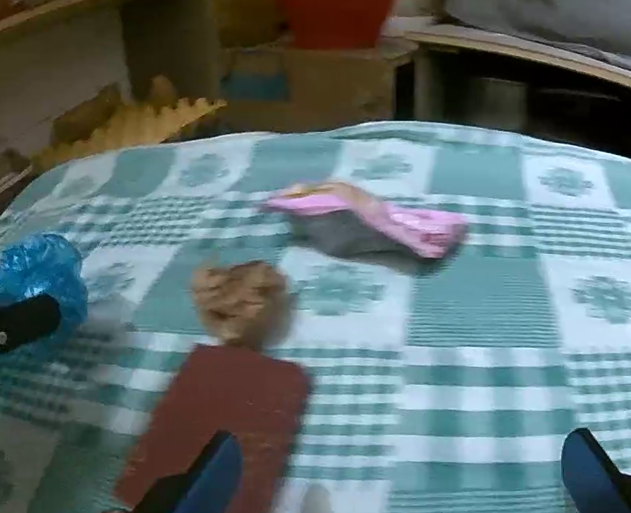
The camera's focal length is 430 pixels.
From the lens, point (342, 296) is about 232 mm away.
Point (274, 397) is at a depth of 170 mm.
The camera is separated from point (442, 138) by 367 mm.
distance from point (549, 40) to point (342, 296) is roughly 731 mm
